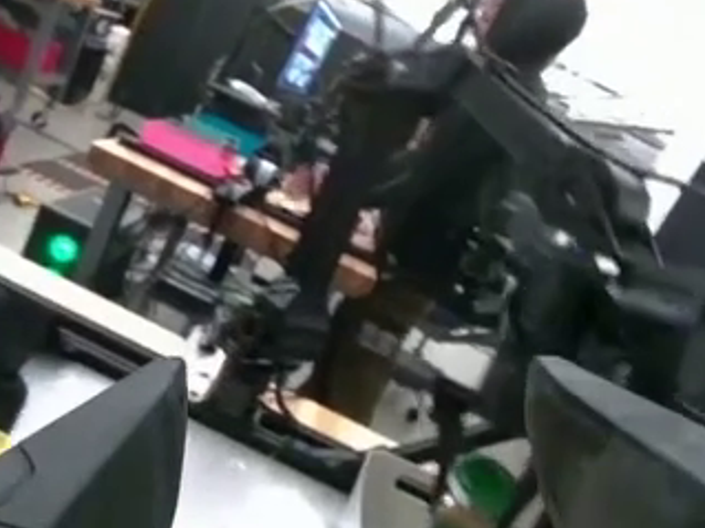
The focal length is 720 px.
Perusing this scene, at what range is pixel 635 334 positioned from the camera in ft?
1.52

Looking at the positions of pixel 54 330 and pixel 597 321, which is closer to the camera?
pixel 597 321

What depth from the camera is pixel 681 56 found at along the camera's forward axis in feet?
15.58

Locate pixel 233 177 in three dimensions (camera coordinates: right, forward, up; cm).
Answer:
(-33.7, 198.7, 24.0)

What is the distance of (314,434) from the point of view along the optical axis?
2.655 feet

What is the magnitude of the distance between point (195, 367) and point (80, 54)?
4.72 meters

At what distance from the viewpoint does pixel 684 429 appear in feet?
0.27

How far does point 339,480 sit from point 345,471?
0.01 m

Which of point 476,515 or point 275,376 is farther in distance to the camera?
point 275,376

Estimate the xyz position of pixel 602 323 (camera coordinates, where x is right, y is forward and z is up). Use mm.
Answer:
(163, 485, -39)

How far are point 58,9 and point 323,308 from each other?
450.7cm

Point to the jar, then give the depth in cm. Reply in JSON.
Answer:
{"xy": [474, 507], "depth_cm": 51.3}

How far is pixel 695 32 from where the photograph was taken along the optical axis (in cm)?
469.7

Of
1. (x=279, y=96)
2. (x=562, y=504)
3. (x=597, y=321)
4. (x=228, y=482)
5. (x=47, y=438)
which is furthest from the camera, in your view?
(x=279, y=96)

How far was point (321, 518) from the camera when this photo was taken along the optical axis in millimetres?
702

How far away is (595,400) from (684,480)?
0.062 ft

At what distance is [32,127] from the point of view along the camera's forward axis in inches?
183.94

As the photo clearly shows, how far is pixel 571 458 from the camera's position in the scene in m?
0.09
